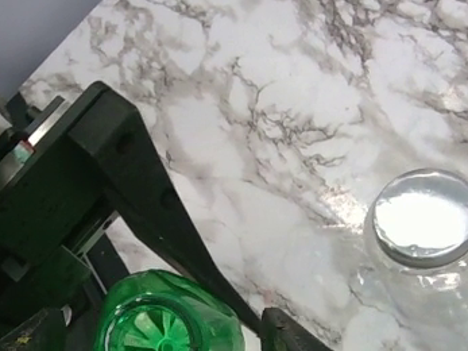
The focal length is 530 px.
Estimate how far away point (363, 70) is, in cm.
46.5
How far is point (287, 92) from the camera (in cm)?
49.7
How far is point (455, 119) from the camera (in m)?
0.412
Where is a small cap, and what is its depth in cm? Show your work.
Pixel: (426, 215)
Opposite edges: (417, 170), (437, 266)
Size in pixels = √((437 - 417)² + (266 - 170)²) = 98 px
Real size ≈ 5.3 cm
Distance from the camera = focal length · real size / size in pixels = 530 · 5.3 / 98 = 28.7 cm
